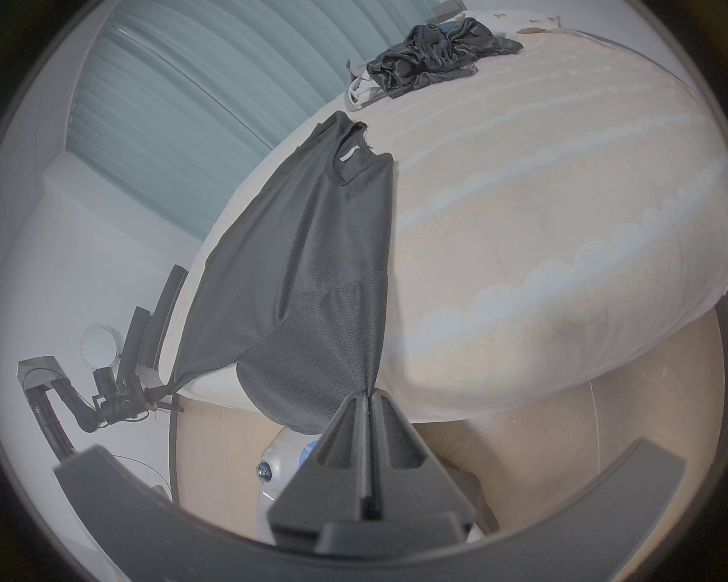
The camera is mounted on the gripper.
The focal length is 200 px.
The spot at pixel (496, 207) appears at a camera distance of 0.097m.
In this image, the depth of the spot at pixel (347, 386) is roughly 0.103m.
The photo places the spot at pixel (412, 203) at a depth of 0.136m.
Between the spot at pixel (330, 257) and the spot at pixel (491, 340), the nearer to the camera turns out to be the spot at pixel (491, 340).
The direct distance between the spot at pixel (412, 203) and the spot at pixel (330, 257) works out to 0.074m.
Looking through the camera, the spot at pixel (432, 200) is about 0.126m away.
